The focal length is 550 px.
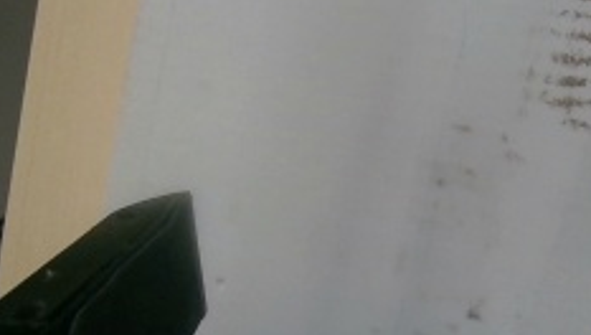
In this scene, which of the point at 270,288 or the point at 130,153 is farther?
the point at 130,153

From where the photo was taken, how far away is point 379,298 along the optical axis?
31.1 cm

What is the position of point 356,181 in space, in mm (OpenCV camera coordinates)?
(36, 8, 315)

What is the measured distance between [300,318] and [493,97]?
0.17 m

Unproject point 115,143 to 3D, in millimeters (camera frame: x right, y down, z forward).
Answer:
(-112, -15, 377)

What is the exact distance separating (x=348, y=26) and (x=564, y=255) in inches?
6.84

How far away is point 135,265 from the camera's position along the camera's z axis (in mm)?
77

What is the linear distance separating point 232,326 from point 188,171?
9.9cm

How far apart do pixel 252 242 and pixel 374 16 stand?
0.493 ft

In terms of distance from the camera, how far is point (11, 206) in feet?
1.43

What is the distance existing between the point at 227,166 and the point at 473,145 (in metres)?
0.15

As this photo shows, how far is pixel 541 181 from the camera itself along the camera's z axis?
0.906ft

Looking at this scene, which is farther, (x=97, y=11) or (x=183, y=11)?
(x=97, y=11)

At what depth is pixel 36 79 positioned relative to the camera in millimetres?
425

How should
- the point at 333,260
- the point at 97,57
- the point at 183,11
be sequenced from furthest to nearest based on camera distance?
the point at 97,57, the point at 183,11, the point at 333,260

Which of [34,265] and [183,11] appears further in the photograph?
[34,265]

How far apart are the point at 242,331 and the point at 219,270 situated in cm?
4.0

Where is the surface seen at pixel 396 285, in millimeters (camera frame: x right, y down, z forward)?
(58, 67, 307)

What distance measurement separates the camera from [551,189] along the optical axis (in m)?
0.27

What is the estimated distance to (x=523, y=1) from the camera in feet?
0.92

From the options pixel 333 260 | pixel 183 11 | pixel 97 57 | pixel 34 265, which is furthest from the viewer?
pixel 34 265

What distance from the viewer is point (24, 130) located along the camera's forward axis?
0.43m

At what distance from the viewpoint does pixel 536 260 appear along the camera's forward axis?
27.7 centimetres
